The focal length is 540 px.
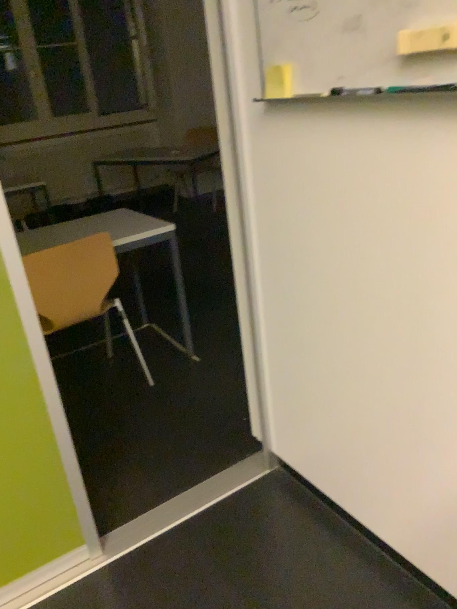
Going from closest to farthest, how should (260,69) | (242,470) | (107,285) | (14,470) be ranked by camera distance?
(260,69) → (14,470) → (242,470) → (107,285)

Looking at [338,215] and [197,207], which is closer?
[338,215]

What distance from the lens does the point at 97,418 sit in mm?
2430

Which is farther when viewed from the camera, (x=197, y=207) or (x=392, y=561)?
(x=197, y=207)

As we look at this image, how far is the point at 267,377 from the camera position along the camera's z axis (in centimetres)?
184

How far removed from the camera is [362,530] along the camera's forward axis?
5.49 ft

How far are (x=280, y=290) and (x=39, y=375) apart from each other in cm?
74

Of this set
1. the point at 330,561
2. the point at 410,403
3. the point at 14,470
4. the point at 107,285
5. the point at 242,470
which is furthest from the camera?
the point at 107,285

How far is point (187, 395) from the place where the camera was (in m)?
2.52

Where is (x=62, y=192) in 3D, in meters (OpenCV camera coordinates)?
(-1.30, -0.87, 4.17)

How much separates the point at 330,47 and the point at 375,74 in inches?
5.6

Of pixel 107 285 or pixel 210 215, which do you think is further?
pixel 210 215

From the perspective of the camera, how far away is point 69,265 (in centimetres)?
226

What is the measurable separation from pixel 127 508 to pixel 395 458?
97 cm

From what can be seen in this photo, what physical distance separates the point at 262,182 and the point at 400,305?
1.75 ft

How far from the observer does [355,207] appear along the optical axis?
4.07ft

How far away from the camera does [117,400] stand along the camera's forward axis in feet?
8.30

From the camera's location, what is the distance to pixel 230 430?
2.26 metres

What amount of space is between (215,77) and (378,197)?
64 centimetres

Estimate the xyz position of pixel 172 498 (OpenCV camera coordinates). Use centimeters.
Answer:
(-20, 69, 191)

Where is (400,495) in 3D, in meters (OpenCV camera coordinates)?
(0.46, 0.51, 1.44)

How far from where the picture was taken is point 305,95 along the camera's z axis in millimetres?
1239

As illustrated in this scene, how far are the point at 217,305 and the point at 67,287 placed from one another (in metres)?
1.31
